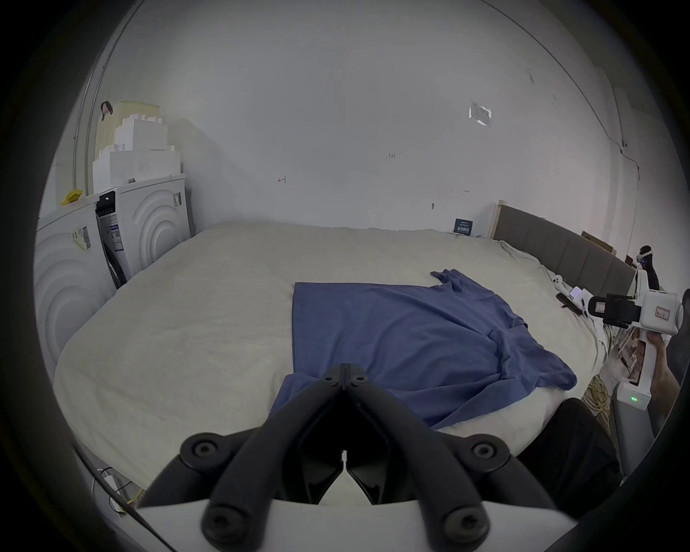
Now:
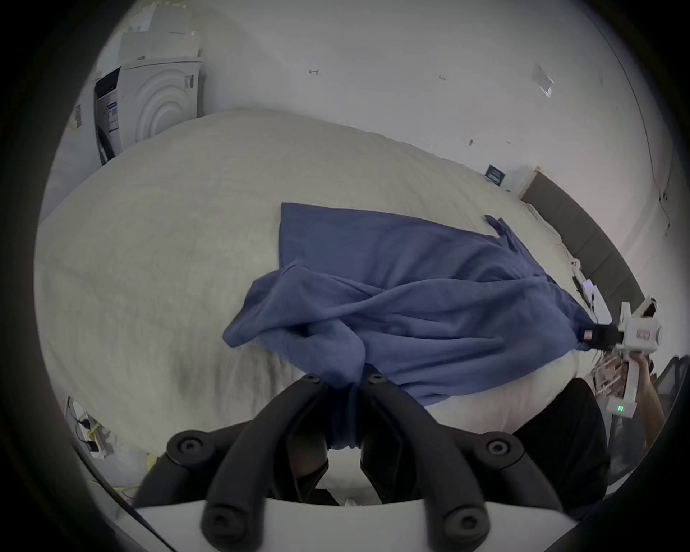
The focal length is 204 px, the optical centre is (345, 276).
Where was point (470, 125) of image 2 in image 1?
[427, 190]
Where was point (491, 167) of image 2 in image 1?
[457, 220]
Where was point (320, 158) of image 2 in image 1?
[293, 287]
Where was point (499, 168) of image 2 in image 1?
[465, 217]
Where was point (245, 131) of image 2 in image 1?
[232, 262]
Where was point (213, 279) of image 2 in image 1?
[235, 406]
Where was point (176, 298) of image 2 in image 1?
[215, 419]
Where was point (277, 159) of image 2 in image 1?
[260, 298]
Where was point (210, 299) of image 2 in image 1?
[235, 419]
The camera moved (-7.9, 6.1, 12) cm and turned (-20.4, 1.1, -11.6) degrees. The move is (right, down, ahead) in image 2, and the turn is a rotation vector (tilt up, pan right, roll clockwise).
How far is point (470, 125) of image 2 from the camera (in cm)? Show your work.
Match in image 1: (427, 190)
Lens distortion: too large to triangulate
Depth ≈ 84.1 cm
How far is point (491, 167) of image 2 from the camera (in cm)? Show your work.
Match in image 1: (457, 220)
Lens distortion: too large to triangulate
Depth ≈ 102.9 cm
